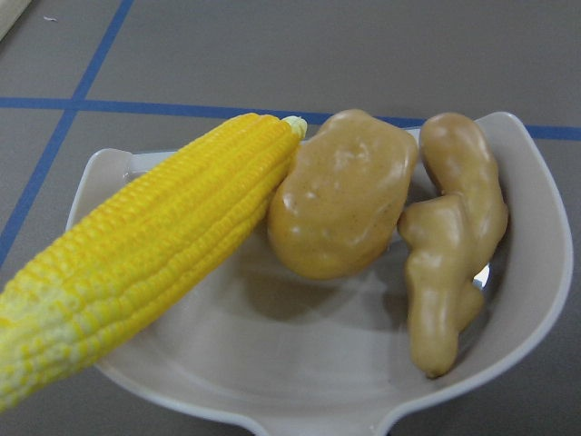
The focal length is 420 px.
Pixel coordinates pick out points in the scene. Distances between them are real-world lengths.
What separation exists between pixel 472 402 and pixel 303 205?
0.117m

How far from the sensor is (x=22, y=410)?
20.3cm

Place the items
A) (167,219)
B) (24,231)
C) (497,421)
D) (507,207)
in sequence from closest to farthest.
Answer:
(167,219) → (497,421) → (507,207) → (24,231)

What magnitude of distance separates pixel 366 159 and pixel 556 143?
14.7 cm

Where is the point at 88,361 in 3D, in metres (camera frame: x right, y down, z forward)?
(-0.069, 0.048, 0.144)

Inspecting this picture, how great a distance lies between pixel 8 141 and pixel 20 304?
205 millimetres

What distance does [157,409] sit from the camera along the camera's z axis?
0.199 m

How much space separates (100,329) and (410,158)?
0.458 feet

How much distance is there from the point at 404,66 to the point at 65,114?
0.785ft

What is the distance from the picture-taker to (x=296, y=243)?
0.581ft

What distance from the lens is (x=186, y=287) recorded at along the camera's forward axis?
0.166 meters

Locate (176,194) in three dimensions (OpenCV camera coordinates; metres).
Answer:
(-0.045, -0.010, 0.165)

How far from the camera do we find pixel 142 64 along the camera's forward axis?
317 mm

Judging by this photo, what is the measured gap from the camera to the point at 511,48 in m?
0.293

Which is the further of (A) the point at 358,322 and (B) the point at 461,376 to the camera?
(A) the point at 358,322

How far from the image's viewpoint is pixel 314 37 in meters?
0.313

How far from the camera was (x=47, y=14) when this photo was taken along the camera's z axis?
35.7cm

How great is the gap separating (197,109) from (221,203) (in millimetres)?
140

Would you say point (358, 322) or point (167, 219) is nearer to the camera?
point (167, 219)

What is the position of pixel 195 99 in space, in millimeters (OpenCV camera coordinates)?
(-66, -84, 294)

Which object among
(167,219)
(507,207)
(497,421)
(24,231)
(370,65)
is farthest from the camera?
(370,65)

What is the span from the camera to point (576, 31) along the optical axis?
0.298m

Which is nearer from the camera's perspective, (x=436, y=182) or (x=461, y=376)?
(x=461, y=376)
